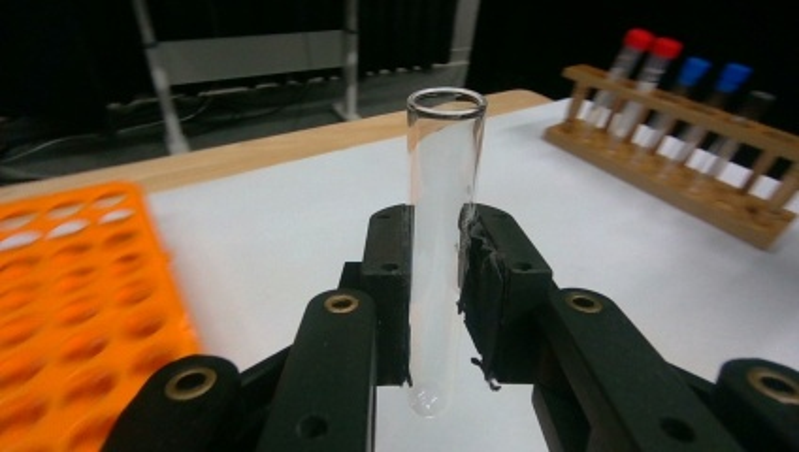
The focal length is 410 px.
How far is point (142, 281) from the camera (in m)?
0.20
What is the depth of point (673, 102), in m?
0.38
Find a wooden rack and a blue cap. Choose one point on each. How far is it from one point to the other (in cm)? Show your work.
Wooden rack: at (752, 217), depth ≈ 36.5 cm
Blue cap: at (735, 72), depth ≈ 34.3 cm
Gap across the image ≈ 12.7 cm
Depth gap = 36.5 − 34.3 = 2.2 cm
Distance = √(gap across the image² + depth gap²) = √(12.7² + 2.2²) = 12.9 cm
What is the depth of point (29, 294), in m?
0.19
